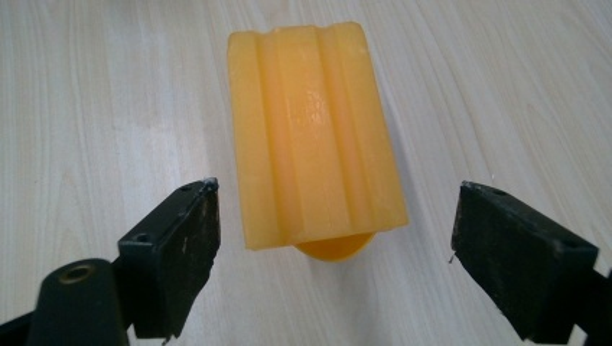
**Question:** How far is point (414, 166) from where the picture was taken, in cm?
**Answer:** about 23.2 cm

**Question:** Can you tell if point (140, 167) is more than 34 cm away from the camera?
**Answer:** no

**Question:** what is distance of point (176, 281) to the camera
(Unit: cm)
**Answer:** about 6.9 cm

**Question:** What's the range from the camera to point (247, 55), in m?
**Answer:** about 0.153 m

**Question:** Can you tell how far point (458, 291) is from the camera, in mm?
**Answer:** about 209 mm

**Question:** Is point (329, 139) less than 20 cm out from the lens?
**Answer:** yes

